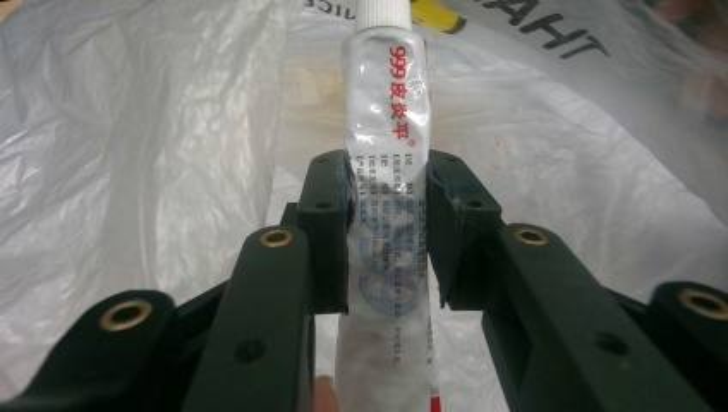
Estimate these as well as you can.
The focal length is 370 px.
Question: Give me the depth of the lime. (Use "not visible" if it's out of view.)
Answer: not visible

Question: What's the z-distance of the white tube from the camera? (Use "not visible" if it's out of view.)
Answer: 91 mm

Question: Can you tell if the spot at pixel (57, 263) is more than 300 mm away from the camera?
Answer: Nope

